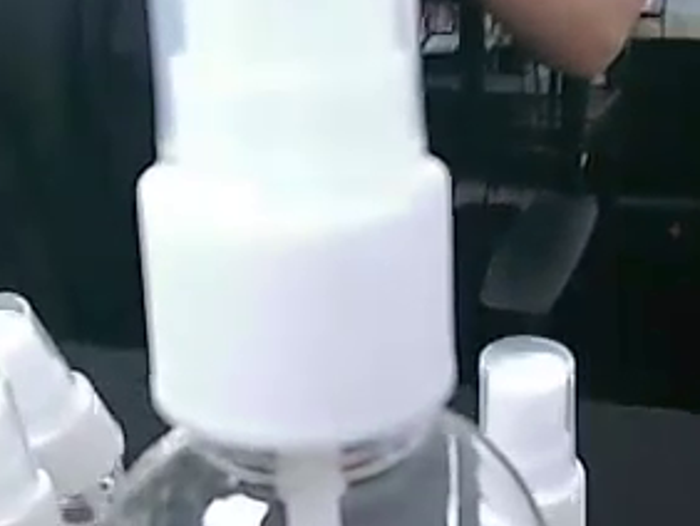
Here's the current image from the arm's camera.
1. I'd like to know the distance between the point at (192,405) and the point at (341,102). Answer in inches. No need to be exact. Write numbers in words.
One inch
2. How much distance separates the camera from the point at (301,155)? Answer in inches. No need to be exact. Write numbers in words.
Three inches
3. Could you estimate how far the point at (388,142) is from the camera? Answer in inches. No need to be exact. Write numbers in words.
Three inches
